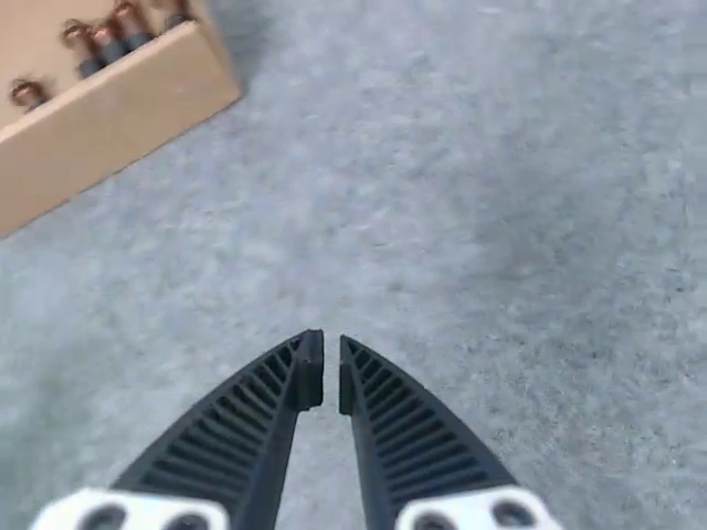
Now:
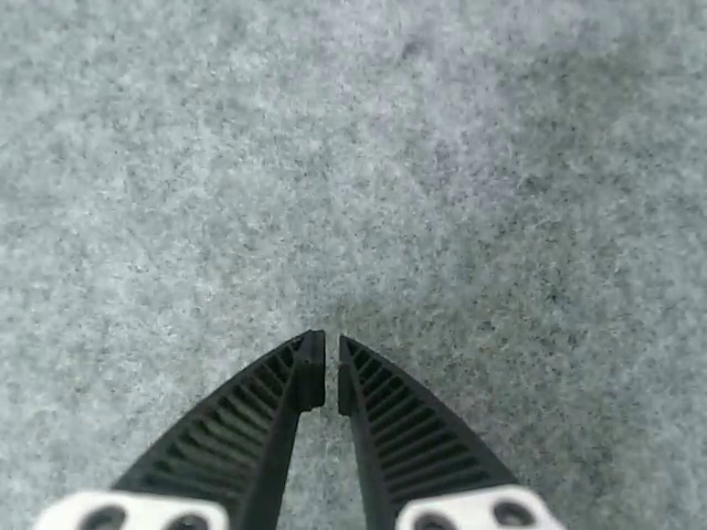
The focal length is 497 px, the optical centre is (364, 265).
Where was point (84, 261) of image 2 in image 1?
hidden
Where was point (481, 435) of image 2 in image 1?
hidden
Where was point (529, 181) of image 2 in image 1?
[471, 348]
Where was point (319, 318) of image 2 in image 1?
hidden
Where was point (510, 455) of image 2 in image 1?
hidden
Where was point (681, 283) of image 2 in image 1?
[567, 389]
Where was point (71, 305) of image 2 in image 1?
hidden
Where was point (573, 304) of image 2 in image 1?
[509, 412]
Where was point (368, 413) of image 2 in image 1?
on the gripper
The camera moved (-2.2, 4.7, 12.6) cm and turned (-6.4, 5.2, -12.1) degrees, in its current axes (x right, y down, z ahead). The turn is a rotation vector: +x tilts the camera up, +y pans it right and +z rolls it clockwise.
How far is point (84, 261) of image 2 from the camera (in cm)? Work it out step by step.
Match in image 1: hidden, so can't triangulate
Depth ≈ 13.9 cm
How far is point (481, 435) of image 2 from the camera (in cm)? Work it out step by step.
Match in image 1: hidden, so can't triangulate
Depth ≈ 13.6 cm
